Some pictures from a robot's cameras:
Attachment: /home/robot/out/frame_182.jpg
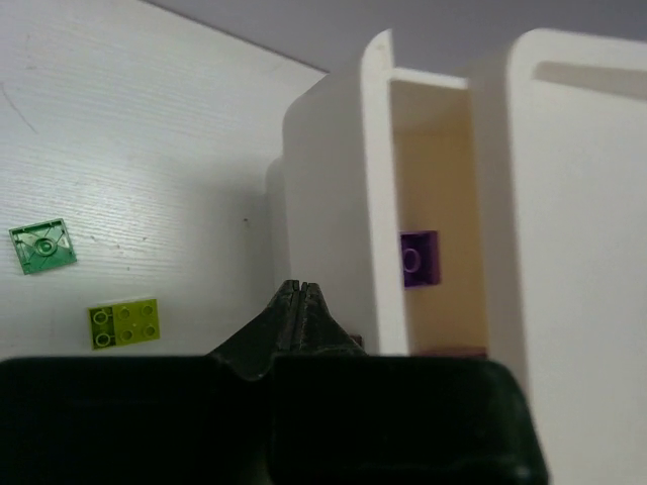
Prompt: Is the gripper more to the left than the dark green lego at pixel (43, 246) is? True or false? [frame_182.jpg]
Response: false

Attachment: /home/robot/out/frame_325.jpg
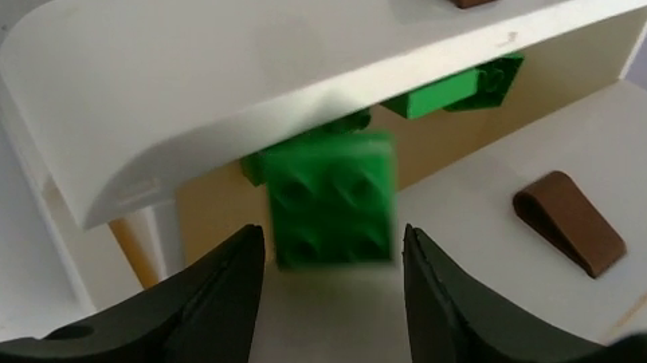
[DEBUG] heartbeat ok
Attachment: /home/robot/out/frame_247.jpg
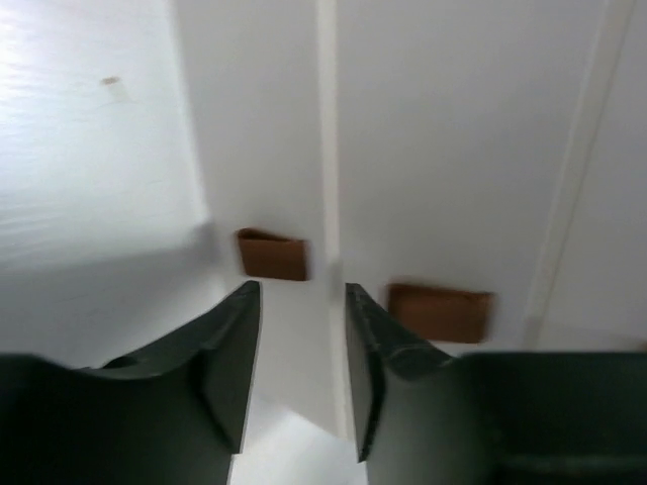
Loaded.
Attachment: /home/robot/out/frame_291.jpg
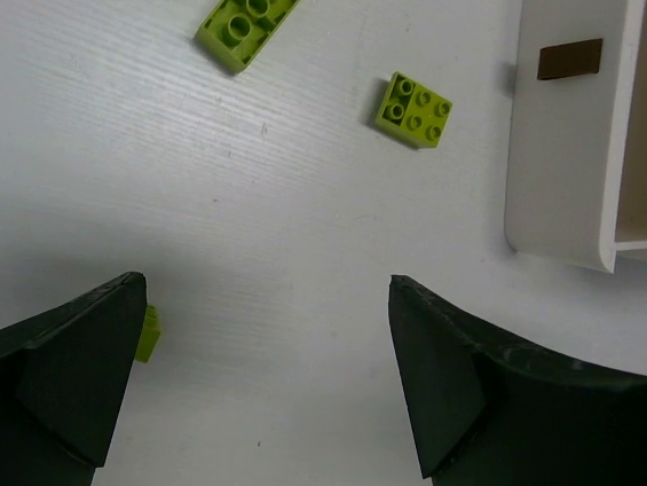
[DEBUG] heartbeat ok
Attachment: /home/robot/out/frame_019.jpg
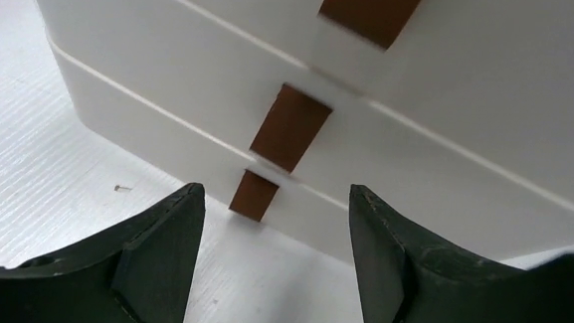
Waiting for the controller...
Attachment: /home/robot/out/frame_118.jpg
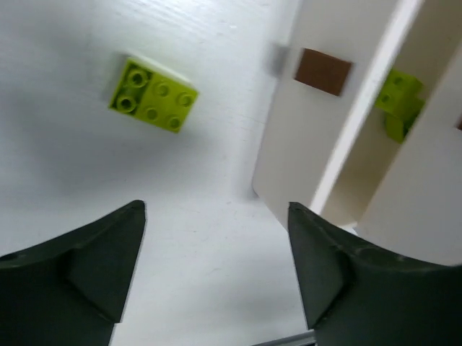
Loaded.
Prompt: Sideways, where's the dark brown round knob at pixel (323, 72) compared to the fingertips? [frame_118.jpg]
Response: right: 6.4 cm

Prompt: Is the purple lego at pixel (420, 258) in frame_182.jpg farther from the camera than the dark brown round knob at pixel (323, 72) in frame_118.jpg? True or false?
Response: true

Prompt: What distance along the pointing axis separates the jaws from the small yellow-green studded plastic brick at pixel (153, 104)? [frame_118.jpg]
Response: 6.0 cm

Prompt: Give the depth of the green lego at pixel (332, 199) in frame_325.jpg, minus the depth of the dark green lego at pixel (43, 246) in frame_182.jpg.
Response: -14.7 cm

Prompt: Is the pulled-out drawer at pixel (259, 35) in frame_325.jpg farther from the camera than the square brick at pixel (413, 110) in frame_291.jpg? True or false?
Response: false

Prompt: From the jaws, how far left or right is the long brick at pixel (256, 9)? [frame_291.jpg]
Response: left: 1.0 cm

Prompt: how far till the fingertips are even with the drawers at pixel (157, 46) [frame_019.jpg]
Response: 4.5 cm

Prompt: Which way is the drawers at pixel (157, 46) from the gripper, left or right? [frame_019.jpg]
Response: left

